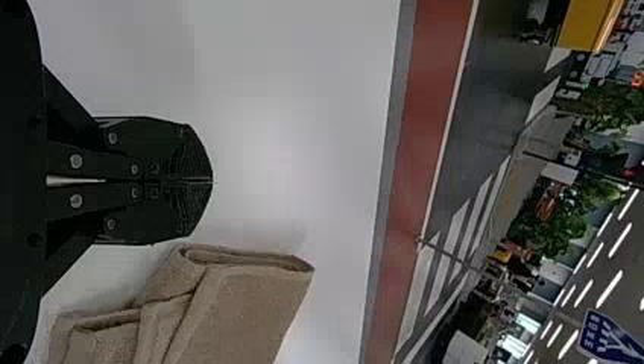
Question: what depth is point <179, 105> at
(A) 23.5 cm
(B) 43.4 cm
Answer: A

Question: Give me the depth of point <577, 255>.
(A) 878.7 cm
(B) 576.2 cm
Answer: A

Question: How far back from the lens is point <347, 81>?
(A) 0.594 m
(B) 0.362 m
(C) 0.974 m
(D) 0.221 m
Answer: B

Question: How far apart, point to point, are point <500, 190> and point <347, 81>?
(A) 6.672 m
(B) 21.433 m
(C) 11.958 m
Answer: A

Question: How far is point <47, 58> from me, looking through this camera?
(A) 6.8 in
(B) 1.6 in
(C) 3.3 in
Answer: A

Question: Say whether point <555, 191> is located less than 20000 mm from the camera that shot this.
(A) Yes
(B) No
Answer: A

